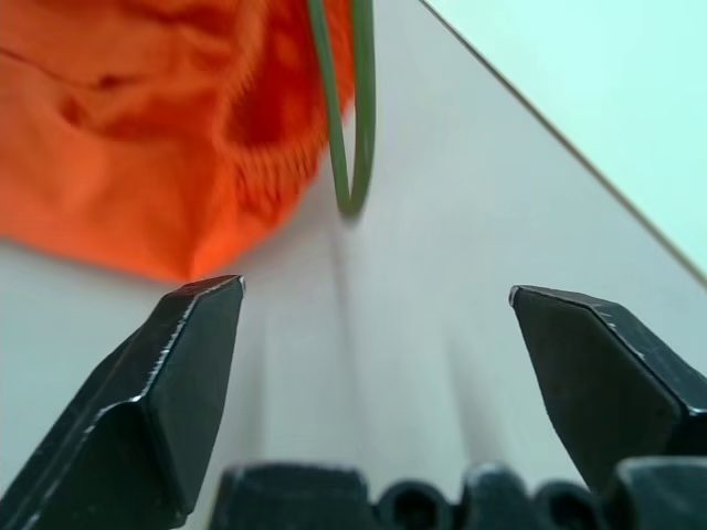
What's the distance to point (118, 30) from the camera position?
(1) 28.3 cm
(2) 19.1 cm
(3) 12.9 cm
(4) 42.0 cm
2
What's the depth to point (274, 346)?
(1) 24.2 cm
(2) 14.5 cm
2
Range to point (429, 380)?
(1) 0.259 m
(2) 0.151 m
2
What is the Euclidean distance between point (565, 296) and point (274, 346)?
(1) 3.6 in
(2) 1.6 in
1
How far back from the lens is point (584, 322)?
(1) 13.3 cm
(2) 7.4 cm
2
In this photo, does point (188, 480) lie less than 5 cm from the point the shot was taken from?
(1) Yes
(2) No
2
